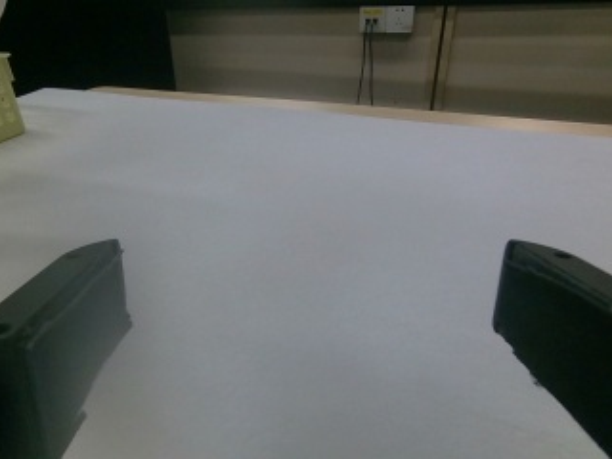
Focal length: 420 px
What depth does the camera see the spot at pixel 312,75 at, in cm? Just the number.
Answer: 159.8
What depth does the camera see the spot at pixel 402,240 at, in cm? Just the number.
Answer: 25.7
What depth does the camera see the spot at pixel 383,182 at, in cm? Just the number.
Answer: 31.9
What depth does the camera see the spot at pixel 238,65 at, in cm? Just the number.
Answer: 171.4
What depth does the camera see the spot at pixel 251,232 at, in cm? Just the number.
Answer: 26.6
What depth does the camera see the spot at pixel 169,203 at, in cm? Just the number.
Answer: 30.0
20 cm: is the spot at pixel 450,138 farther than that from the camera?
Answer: Yes
